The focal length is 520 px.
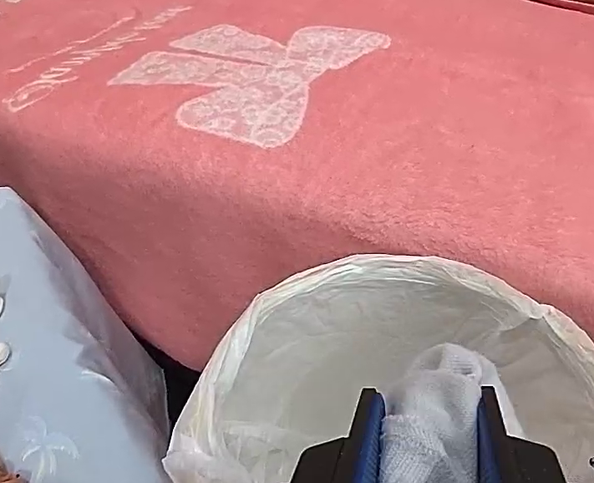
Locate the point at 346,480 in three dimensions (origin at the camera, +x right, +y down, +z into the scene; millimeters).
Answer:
(7, 42, 83)

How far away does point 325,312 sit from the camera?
1.097ft

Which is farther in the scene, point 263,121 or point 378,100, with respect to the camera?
point 378,100

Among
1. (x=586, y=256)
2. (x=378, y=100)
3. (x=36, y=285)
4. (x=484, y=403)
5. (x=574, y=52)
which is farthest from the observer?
(x=574, y=52)

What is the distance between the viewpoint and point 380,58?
0.51 meters

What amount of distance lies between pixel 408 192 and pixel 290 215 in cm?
8.3

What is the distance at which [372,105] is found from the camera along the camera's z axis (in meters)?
0.44

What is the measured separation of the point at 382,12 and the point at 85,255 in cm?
45.8

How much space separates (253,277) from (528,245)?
20.4 cm

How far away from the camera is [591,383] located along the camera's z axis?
25.9cm

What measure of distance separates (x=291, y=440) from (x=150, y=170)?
23.3 centimetres

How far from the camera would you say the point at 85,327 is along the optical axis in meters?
0.33

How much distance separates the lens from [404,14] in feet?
2.02

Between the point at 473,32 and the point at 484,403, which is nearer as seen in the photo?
the point at 484,403

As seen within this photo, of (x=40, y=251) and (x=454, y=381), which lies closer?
(x=454, y=381)

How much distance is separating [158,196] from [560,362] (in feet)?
1.04

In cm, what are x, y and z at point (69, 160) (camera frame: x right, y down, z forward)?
(-20.6, -7.2, 42.3)

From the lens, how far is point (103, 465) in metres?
0.24

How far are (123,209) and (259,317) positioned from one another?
0.635ft

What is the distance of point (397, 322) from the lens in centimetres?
35.0

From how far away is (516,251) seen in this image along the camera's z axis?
30.8cm

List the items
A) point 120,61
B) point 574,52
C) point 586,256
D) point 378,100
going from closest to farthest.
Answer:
point 586,256 < point 378,100 < point 120,61 < point 574,52

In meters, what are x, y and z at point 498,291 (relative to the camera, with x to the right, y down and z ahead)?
(0.127, 0.031, 0.307)
